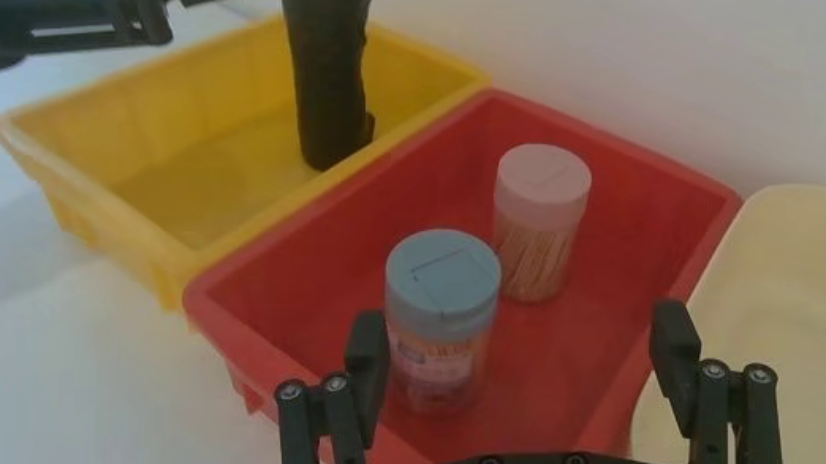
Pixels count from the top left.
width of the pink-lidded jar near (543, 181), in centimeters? 4.3 centimeters
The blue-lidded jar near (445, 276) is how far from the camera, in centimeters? 26.2 centimeters
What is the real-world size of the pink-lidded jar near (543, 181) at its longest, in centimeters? 9.0 centimeters
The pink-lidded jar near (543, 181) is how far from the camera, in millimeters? 322 millimeters
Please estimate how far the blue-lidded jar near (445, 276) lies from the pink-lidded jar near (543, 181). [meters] 0.087 meters
